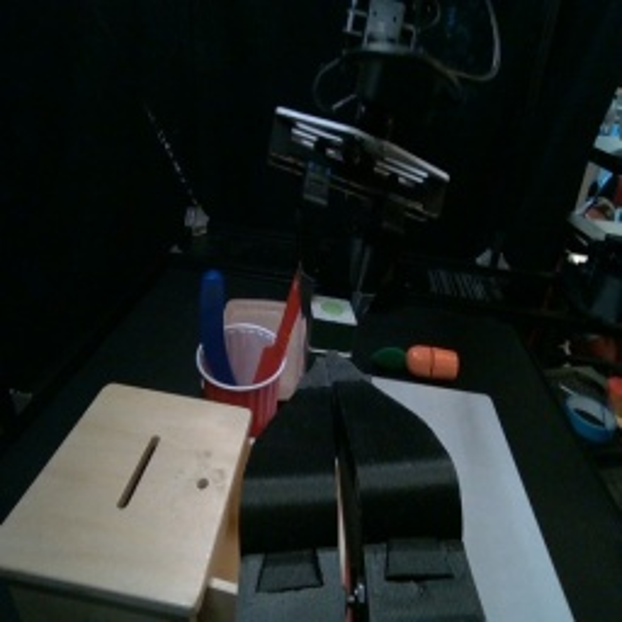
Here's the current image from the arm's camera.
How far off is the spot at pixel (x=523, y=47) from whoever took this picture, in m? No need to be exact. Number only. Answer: 0.72
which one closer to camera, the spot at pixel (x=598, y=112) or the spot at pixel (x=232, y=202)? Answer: spot at pixel (x=598, y=112)
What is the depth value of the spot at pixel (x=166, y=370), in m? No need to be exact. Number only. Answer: 0.53
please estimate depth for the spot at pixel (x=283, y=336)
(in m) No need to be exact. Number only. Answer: 0.40
